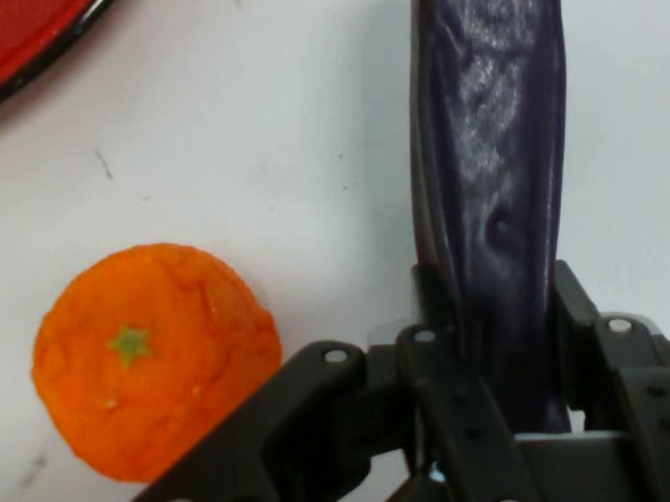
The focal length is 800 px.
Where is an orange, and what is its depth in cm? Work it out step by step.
Pixel: (157, 341)
Edge pixels: (59, 429), (234, 273)
Span in the image = sqrt((234 - 59)^2 + (429 - 273)^2) = 234 px
Physical span: about 5.6 cm
Distance from the camera = focal length * physical span / span in the image = 800 * 5.6 / 234 = 19.1 cm
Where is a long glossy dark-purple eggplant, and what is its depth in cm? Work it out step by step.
Pixel: (488, 89)
Edge pixels: (412, 166), (561, 165)
Span in the image = sqrt((561 - 412)^2 + (166 - 165)^2) = 149 px
Physical span: about 3.4 cm
Distance from the camera = focal length * physical span / span in the image = 800 * 3.4 / 149 = 18.3 cm
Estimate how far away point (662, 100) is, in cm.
24.5
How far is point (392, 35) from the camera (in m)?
0.254
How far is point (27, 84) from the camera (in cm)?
23.4
